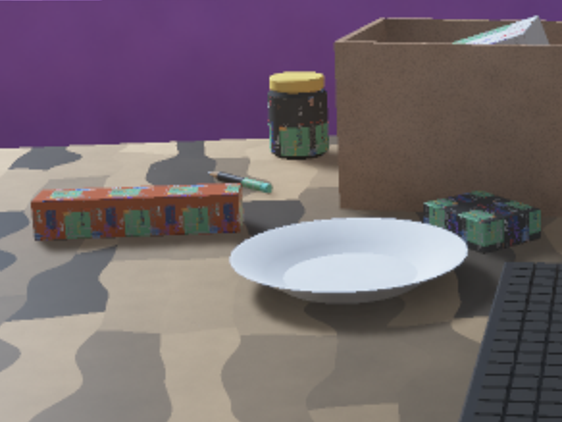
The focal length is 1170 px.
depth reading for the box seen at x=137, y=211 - 113.4 cm
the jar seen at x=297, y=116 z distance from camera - 138.8 cm
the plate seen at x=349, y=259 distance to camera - 102.9 cm
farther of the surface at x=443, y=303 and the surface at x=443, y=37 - the surface at x=443, y=37
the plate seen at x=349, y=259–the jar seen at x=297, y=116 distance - 39.2 cm
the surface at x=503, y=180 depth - 113.6 cm
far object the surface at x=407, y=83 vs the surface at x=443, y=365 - the surface at x=407, y=83
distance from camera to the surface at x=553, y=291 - 89.1 cm
